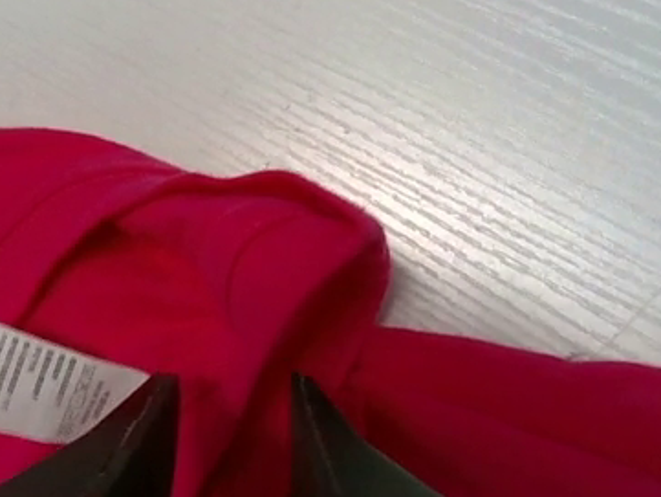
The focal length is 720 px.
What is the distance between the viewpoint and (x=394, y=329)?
0.18 m

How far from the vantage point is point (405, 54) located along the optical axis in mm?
201

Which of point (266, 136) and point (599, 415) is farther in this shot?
point (266, 136)

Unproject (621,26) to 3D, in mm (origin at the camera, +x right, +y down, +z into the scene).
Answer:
(72, -55, 191)

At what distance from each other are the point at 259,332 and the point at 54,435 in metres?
0.06

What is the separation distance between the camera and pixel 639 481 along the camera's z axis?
159 millimetres

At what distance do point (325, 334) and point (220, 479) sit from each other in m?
0.04

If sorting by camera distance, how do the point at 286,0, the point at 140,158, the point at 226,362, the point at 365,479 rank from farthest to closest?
the point at 286,0, the point at 140,158, the point at 226,362, the point at 365,479

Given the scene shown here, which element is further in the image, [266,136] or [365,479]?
[266,136]

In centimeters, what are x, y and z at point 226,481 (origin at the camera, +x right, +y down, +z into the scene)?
(-2.4, 5.3, 15.9)

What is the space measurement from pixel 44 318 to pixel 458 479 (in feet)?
0.34

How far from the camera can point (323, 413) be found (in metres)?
0.12

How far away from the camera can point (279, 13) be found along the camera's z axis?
20.9 cm

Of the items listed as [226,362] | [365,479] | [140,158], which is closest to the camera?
[365,479]

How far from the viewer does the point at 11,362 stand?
15.5 centimetres

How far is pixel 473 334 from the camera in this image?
0.620 feet

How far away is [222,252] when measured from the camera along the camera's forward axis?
0.15m

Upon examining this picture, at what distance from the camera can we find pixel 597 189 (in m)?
0.19

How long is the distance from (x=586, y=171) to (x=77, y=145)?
131 millimetres

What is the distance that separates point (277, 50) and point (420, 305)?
82 millimetres

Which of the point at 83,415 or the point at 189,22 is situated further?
the point at 189,22

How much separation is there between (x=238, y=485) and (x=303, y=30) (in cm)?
12.5

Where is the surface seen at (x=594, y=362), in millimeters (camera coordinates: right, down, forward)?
(62, 27, 173)
